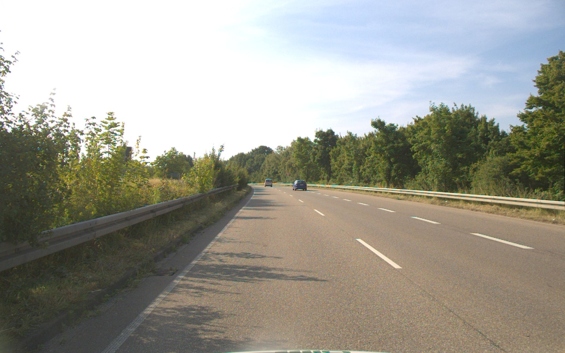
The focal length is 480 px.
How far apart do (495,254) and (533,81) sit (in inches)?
852

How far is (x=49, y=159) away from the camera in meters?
5.20

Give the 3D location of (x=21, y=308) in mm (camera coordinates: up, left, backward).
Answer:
(-1333, 2765, -4939)

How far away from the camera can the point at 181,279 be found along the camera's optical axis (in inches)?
292

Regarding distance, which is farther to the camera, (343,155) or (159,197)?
(343,155)

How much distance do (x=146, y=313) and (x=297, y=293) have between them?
2052mm

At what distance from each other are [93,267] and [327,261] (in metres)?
4.20

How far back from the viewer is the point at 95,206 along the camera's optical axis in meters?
8.43

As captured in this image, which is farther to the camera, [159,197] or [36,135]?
[159,197]

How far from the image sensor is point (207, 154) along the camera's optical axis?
2915 centimetres

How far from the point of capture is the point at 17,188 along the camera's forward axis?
4.32 metres

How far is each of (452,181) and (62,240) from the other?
31.9 meters

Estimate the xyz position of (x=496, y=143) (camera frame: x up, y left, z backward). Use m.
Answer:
(2.28, -16.76, -38.04)

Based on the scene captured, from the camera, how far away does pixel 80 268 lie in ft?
23.3

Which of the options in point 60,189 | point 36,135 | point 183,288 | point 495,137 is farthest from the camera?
point 495,137

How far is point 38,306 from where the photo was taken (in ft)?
16.6

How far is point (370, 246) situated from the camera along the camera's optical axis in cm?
1103

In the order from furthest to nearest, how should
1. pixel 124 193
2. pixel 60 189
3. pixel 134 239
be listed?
pixel 134 239, pixel 124 193, pixel 60 189

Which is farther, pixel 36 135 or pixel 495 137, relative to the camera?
pixel 495 137

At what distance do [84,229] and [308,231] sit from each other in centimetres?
798

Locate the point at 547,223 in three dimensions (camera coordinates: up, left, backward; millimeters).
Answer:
(-1738, -9558, -17461)

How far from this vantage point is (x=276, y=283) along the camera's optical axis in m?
7.10

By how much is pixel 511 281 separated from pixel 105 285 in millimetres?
6007
